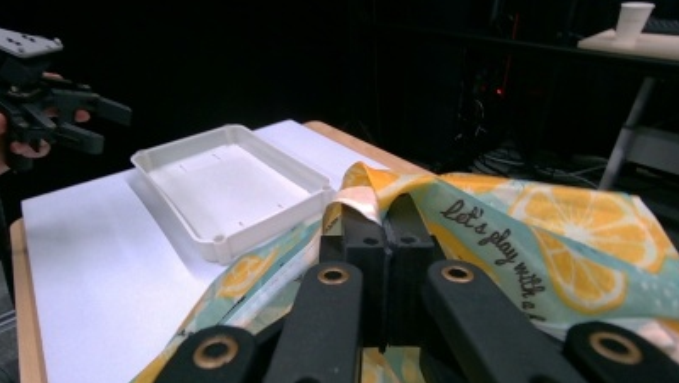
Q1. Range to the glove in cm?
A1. not found

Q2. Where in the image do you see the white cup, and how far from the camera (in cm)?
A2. (634, 19), 102.8 centimetres

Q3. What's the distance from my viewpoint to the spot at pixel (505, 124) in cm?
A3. 214.6

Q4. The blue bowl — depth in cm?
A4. no blue bowl in view

